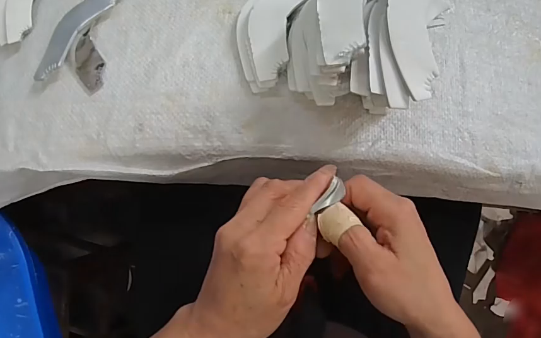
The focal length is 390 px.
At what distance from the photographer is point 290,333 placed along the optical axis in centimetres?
35.2

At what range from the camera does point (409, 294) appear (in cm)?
20.6

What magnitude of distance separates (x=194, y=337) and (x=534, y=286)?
2.747ft

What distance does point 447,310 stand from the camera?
0.211 m

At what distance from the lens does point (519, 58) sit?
332 millimetres

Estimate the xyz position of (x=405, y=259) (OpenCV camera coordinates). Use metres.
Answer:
(0.078, 0.051, 0.210)

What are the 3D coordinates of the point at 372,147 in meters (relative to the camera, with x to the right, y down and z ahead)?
(0.084, -0.020, 0.314)

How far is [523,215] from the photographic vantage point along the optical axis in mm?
955

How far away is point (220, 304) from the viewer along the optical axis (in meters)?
0.223

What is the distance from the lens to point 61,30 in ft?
1.074

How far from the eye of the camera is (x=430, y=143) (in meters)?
0.316

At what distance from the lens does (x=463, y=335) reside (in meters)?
0.212

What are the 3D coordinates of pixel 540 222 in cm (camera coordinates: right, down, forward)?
(73.5, 11.1, 86.1)

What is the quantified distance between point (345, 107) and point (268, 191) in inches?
4.59
